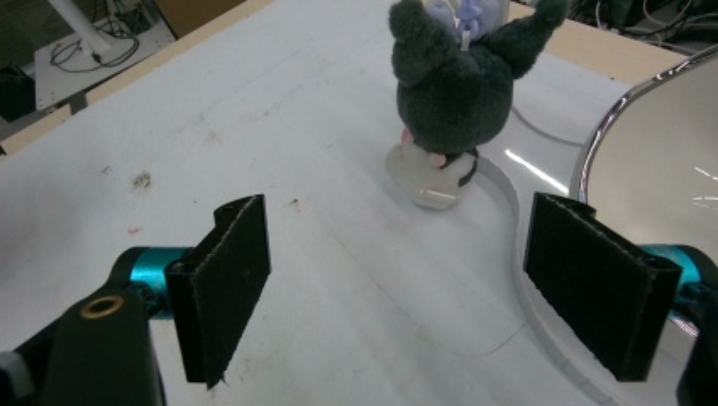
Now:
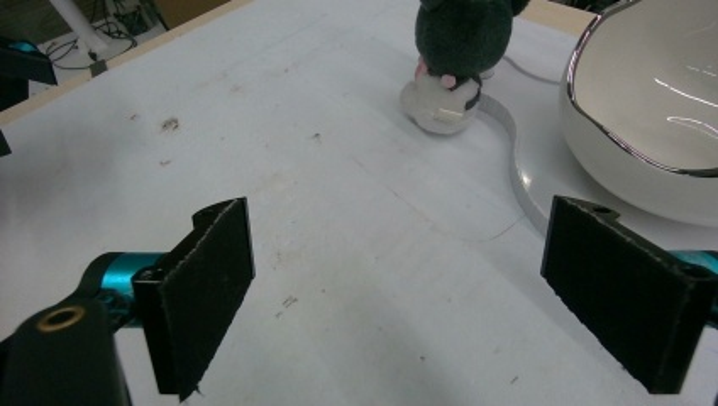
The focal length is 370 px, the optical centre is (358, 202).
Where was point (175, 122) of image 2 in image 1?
[147, 178]
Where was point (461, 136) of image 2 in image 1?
[457, 208]
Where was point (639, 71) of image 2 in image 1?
[670, 152]
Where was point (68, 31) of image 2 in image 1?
[71, 32]
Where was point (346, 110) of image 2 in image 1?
[328, 169]
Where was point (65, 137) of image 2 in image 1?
[35, 193]
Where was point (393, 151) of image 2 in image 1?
[379, 226]
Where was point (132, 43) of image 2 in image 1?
[135, 42]
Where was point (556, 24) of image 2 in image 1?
[570, 50]
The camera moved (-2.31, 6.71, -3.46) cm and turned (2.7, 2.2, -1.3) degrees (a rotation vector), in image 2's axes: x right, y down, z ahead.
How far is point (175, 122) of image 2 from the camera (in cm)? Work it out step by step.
Match in image 1: (147, 178)
Lens distortion: small
Without the rotation = (147, 178) rotated by (-2.7, -2.2, 1.3) degrees = (129, 190)
Parallax in y = 190 - 122 = 68 px
Pixels from centre = 190 - 202 = -12 px
Depth = (focal length · move down - pixels from centre · move ahead) / parallax = (370 · 6.71 - (-12) · (-3.46)) / 68 = (2482.7 - 41.52) / 68 = 2441.18 / 68 = 35.9 cm
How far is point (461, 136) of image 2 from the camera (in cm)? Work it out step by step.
Match in image 1: (457, 208)
Lens distortion: small
Without the rotation = (457, 208) rotated by (-2.7, -2.2, 1.3) degrees = (442, 227)
Parallax in y = 227 - 136 = 91 px
Pixels from centre = 227 - 202 = 25 px
Depth = (focal length · move down - pixels from centre · move ahead) / parallax = (370 · 6.71 - 25 · (-3.46)) / 91 = (2482.7 - (-86.5)) / 91 = 2569.2 / 91 = 28.2 cm
